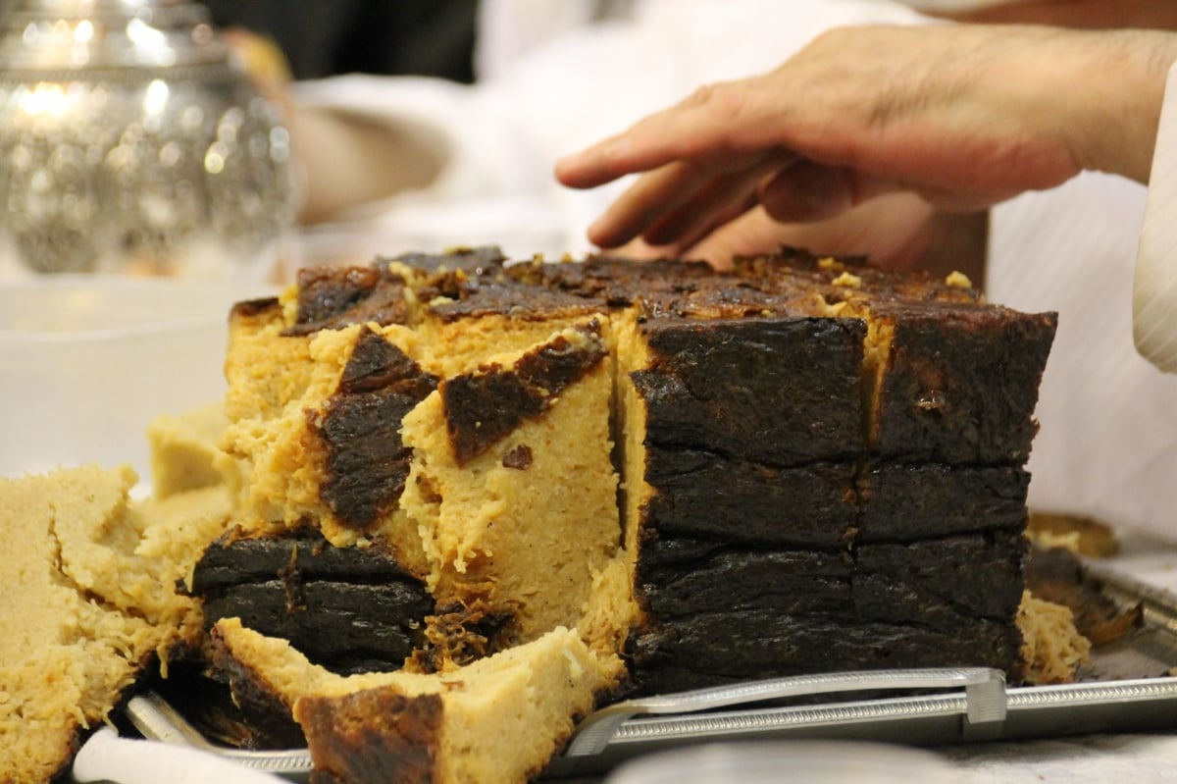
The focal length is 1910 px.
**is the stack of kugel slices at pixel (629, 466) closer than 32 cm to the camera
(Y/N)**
N

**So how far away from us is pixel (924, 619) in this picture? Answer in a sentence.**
The distance from the camera to pixel (924, 619) comes out to 60.6 cm.

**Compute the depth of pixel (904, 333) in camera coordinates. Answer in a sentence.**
From where the picture was taken, pixel (904, 333) is about 58.7 cm away.

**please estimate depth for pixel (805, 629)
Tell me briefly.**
Measured from the camera, pixel (805, 629) is 60.2 cm away.

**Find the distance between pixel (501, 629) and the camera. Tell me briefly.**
Pixel (501, 629) is at a depth of 60.3 cm.

